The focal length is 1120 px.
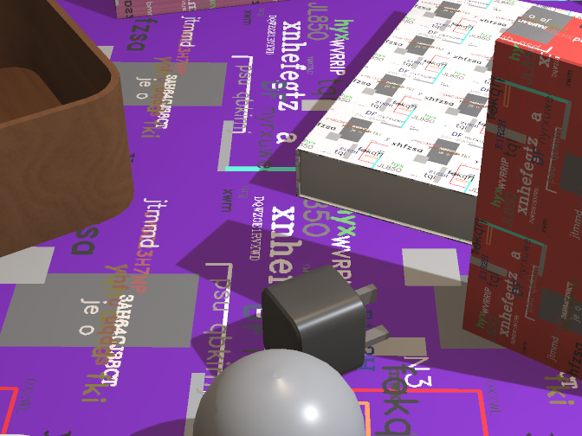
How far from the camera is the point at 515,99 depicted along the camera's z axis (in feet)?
1.531

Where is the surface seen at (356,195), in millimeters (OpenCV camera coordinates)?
(37, -13, 629)

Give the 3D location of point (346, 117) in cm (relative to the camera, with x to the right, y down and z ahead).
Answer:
(3.2, -5.9, 65.1)

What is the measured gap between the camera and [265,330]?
53.7 cm

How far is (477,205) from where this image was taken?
51.0 centimetres

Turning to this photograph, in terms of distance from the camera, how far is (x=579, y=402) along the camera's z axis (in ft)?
1.708

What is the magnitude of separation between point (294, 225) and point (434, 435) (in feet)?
0.543

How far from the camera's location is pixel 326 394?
1.444 ft

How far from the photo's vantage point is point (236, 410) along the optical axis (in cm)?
43.4

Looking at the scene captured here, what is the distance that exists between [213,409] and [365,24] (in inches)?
17.00

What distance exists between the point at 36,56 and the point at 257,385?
37.8 cm

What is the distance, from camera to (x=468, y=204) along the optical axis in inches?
23.55

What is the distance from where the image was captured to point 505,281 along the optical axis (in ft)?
1.723

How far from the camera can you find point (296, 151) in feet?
2.059

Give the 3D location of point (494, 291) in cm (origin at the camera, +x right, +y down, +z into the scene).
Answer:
(9.7, 3.5, 53.3)
